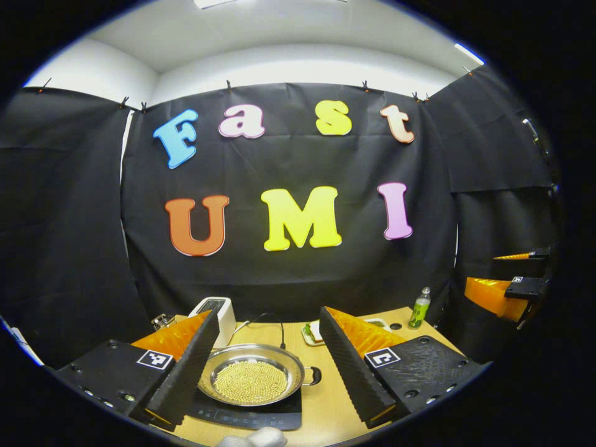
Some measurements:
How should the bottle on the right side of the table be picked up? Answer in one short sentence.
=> Grip it gently around its body and keep it upright.
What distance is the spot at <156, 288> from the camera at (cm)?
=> 71.9 cm
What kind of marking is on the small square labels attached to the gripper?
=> Black-and-white square marker pattern
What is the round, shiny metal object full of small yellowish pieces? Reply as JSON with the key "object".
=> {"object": "pan"}
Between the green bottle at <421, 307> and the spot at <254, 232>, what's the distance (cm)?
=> 72.3 cm
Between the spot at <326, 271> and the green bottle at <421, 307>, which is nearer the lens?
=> the green bottle at <421, 307>
